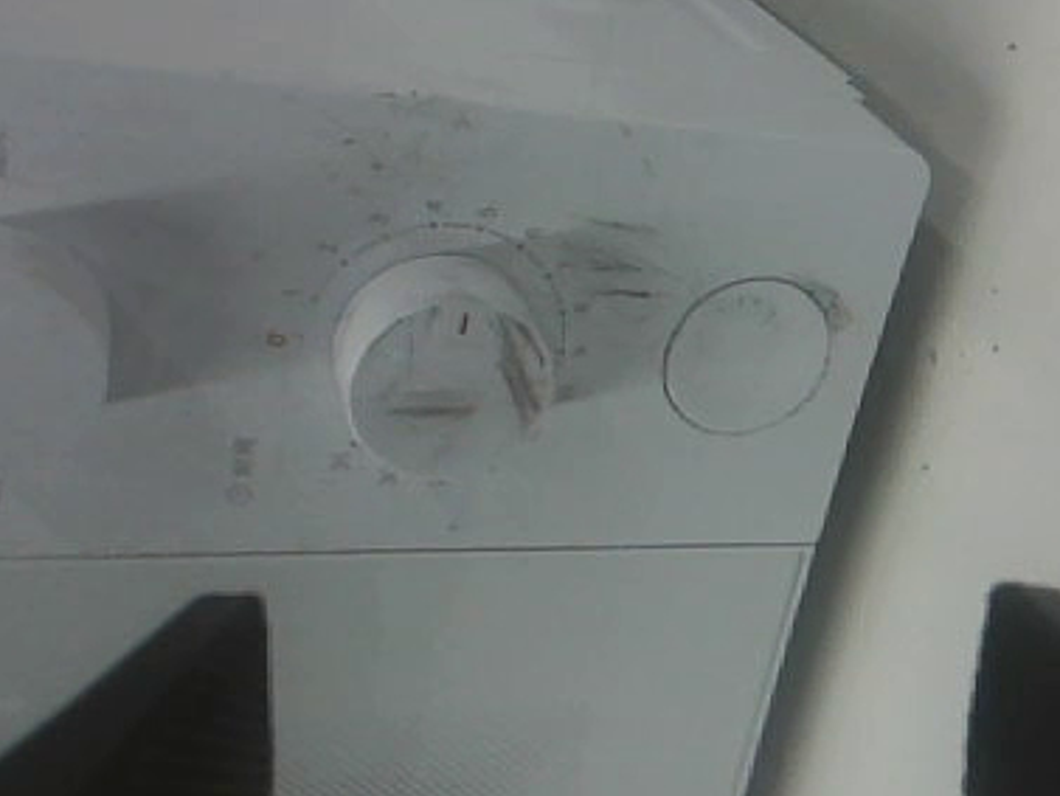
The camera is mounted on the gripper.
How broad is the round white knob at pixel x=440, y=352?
From the image, the width of the round white knob at pixel x=440, y=352 is estimated at 3.5 cm.
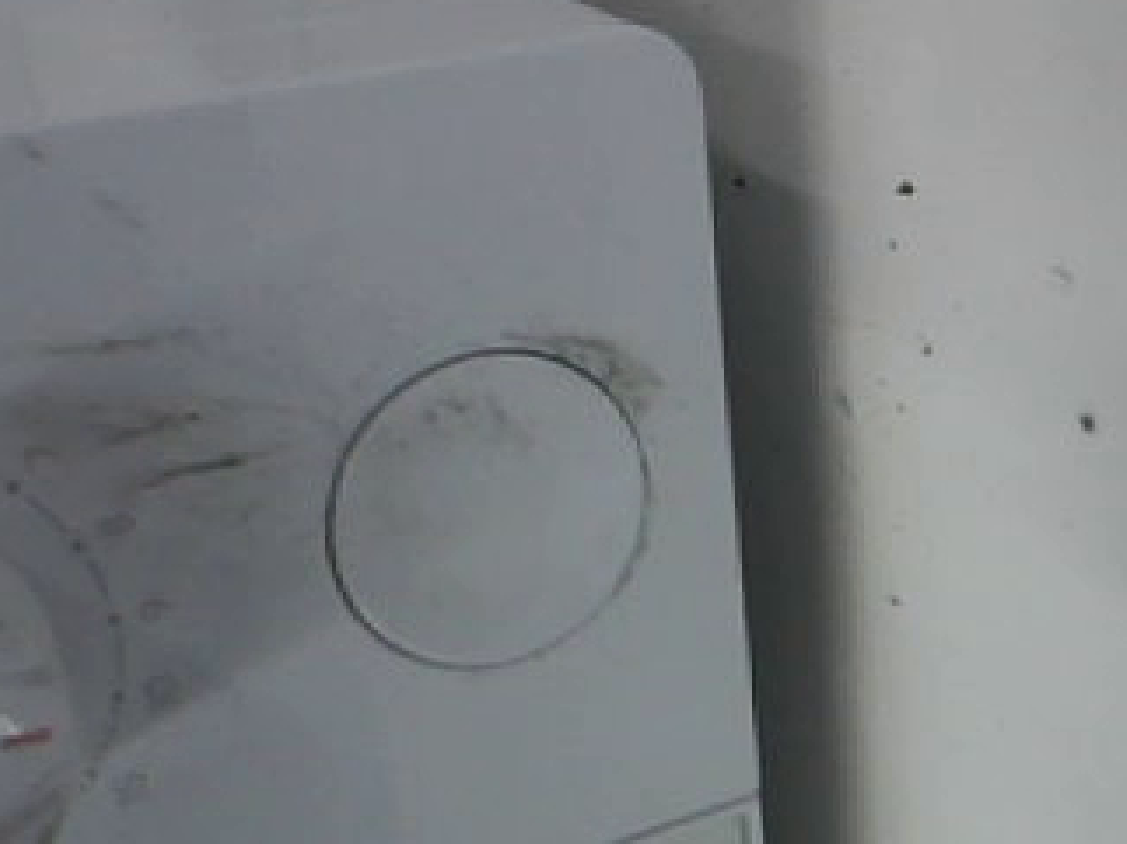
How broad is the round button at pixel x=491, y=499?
From the image, the width of the round button at pixel x=491, y=499 is estimated at 3.5 cm.
